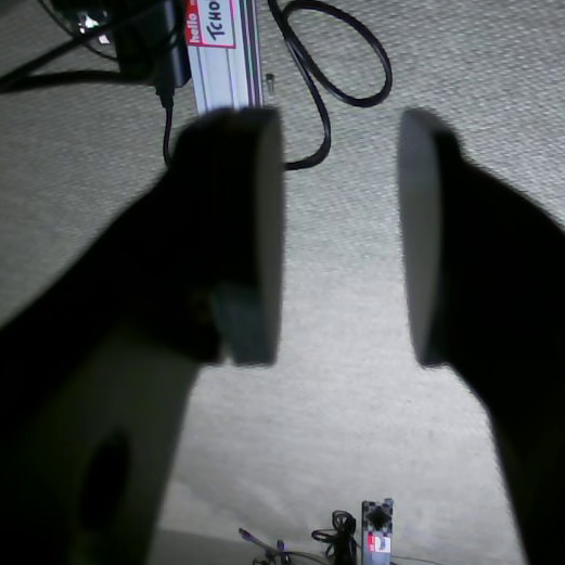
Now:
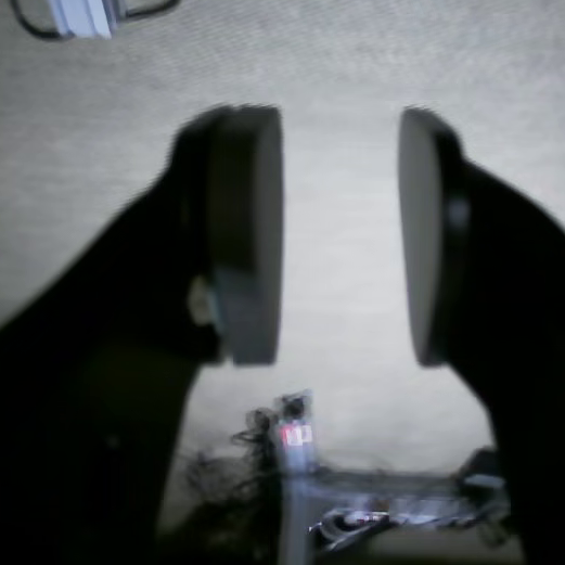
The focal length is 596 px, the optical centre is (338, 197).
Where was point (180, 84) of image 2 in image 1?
[311, 227]
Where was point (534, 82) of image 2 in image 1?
out of view
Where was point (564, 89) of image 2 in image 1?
out of view
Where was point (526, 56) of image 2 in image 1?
out of view
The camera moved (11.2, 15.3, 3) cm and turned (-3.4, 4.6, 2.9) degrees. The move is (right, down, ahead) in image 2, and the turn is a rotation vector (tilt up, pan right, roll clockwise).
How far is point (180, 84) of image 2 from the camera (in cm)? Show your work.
In image 1: (311, 227)
Lens distortion: small
With the camera's turn undone = (311, 227) rotated by (3.4, -4.6, -2.9) degrees = (264, 194)
Shift in y = 194 − 84 = 110 px
Pixels from centre = 194 − 197 = -3 px
Depth = (focal length × move down − pixels from centre × move ahead) ÷ shift = (596 × 15.3 − (-3) × 3) ÷ 110 = (9118.8 − (-9)) ÷ 110 = 9127.8 ÷ 110 = 83.0 cm
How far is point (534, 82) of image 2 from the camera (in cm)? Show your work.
In image 1: out of view, so can't triangulate
Depth by eye ≈ 80.6 cm
